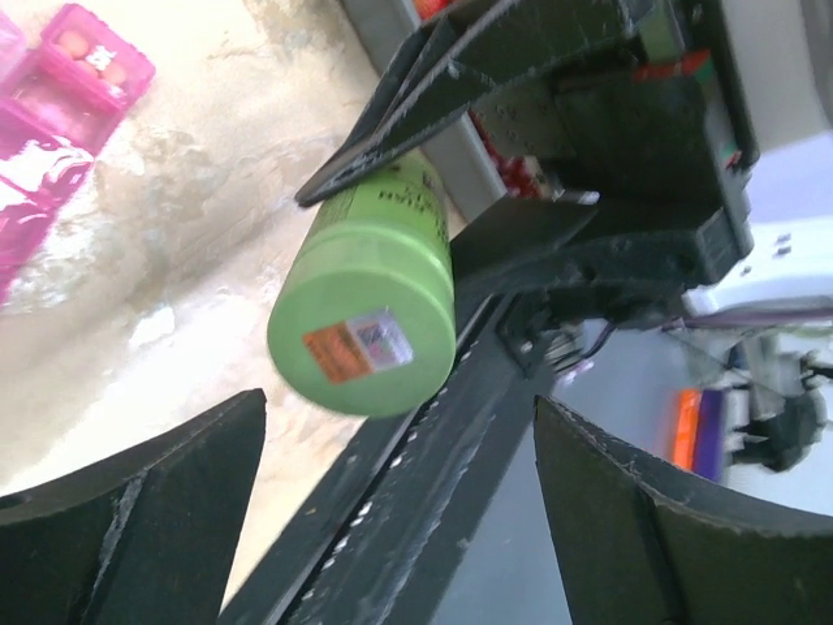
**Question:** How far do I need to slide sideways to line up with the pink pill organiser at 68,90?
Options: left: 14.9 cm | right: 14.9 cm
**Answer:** left: 14.9 cm

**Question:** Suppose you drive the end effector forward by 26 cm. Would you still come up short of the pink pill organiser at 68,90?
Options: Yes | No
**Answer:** No

